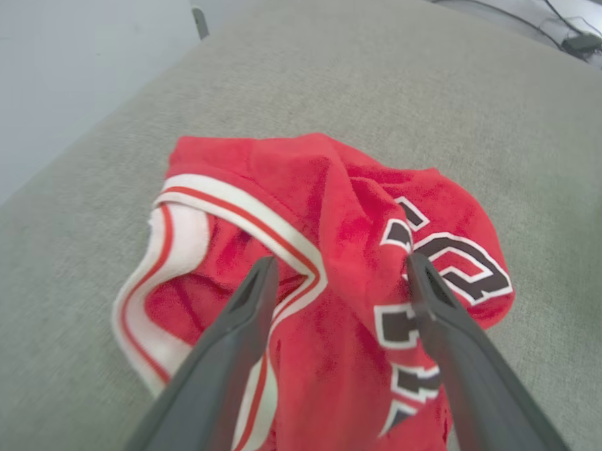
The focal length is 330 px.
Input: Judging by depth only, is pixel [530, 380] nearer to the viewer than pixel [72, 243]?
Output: Yep.
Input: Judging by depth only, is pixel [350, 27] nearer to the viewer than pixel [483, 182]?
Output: Nope.
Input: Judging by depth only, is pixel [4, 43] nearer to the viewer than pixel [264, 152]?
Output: Nope.
